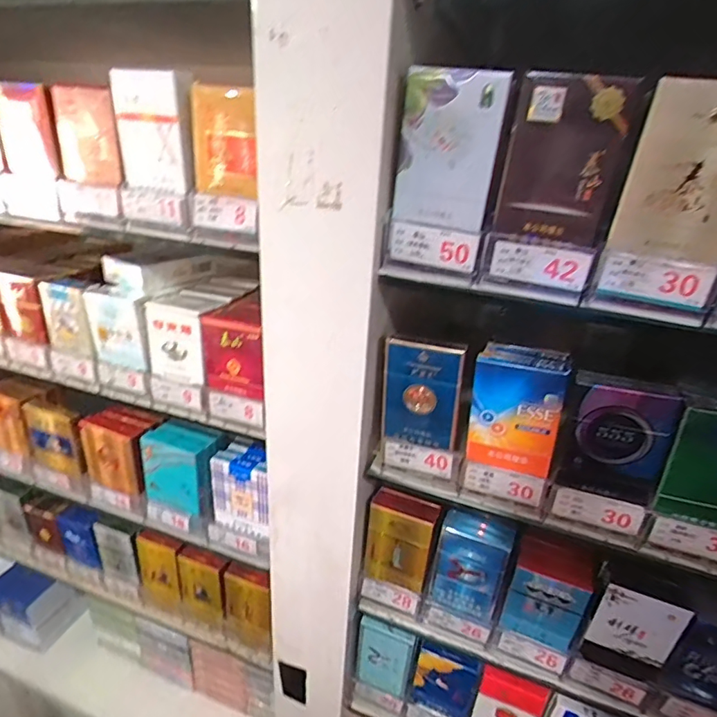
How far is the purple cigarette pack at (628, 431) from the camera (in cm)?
30.9
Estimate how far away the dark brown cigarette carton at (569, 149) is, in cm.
25.9
